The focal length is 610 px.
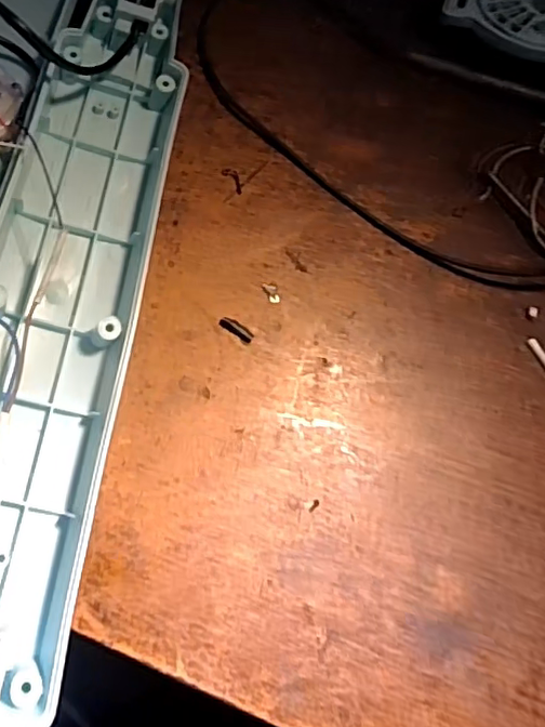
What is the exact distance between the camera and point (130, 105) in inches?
13.59

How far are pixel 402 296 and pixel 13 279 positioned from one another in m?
0.215

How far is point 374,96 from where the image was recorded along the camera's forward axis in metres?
0.386

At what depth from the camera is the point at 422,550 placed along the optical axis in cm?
33.7

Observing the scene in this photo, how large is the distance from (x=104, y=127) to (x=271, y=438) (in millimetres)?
200

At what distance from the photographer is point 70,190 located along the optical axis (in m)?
0.321

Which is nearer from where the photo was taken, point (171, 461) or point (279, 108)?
point (171, 461)

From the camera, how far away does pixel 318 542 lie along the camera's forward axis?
32.8cm

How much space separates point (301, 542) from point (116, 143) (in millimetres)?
233

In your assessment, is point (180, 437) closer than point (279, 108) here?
Yes

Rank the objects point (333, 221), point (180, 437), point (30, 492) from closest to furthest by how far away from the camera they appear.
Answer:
point (30, 492) < point (180, 437) < point (333, 221)

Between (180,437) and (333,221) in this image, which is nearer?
(180,437)

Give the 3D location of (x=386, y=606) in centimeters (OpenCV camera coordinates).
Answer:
(4.5, 10.1, 32.8)

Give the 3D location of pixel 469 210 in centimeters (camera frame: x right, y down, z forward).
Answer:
(11.4, -9.5, 38.1)

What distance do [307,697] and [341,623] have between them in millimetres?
32

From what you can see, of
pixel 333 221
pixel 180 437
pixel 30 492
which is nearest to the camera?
pixel 30 492

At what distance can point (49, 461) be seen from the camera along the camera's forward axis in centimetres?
29.9

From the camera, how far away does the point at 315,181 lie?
1.209 ft

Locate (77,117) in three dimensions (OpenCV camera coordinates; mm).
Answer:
(-116, -147, 330)

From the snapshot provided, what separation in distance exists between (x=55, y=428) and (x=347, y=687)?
16.7cm

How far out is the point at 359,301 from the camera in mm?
357

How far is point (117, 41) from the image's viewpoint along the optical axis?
32.7cm
